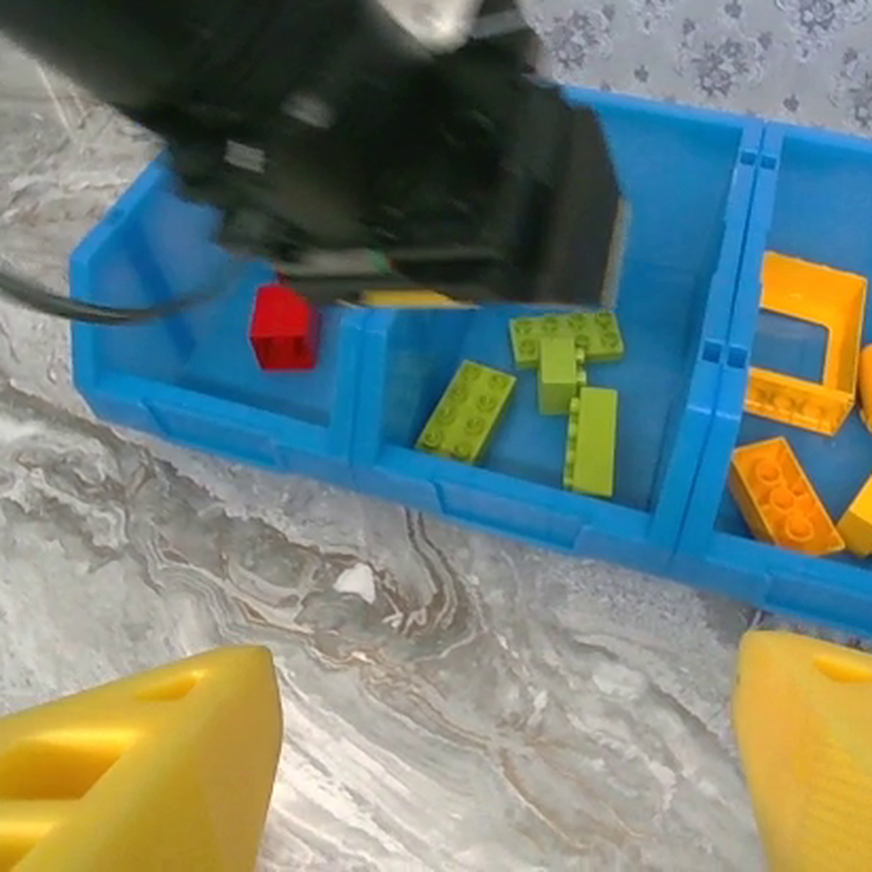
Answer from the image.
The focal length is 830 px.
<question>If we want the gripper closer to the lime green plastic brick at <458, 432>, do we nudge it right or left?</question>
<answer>Left</answer>
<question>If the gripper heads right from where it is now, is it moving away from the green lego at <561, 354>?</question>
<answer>No</answer>
